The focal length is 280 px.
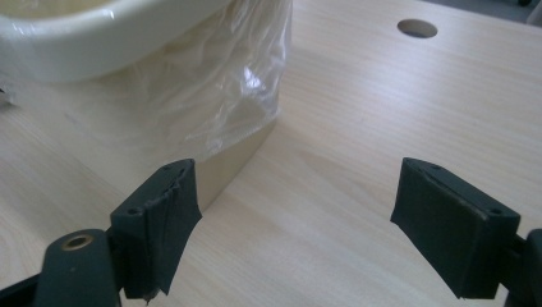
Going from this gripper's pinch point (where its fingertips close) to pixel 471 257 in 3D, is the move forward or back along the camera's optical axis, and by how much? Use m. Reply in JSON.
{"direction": "back", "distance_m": 0.045}

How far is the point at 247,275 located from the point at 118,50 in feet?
0.476

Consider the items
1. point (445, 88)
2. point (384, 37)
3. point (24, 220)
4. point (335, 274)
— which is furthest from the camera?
point (384, 37)

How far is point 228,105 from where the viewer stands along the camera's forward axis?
0.464ft

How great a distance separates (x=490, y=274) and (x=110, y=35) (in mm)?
125

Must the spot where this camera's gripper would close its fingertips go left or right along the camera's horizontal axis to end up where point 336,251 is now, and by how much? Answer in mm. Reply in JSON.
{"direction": "right", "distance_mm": 35}

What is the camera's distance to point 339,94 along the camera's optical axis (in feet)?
0.914

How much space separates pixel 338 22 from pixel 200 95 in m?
0.303

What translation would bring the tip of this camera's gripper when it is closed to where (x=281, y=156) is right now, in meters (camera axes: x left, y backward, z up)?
(-0.001, -0.120, 0.004)

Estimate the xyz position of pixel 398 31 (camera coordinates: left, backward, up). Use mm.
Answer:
(-162, -352, 155)

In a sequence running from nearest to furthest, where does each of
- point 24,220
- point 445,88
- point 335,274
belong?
point 335,274 < point 24,220 < point 445,88

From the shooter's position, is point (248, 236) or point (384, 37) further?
point (384, 37)

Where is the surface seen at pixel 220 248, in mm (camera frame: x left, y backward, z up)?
(34, -187, -64)

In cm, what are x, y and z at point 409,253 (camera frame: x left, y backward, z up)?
(-9.2, -18.3, -6.7)

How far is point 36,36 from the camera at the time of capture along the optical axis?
8.0cm

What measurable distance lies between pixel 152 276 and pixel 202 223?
13.4cm

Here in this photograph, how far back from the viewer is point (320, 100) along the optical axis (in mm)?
274

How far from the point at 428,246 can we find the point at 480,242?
0.018 m

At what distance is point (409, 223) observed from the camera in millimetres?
89

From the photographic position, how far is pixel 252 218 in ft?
0.656

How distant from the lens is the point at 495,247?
6.5 centimetres

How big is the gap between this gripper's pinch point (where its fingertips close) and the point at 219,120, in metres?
0.050

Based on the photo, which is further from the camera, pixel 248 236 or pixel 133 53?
pixel 248 236

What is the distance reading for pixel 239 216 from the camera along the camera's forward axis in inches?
7.89

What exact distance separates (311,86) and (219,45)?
172 mm

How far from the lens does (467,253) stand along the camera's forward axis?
0.223 ft

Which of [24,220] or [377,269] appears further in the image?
[24,220]
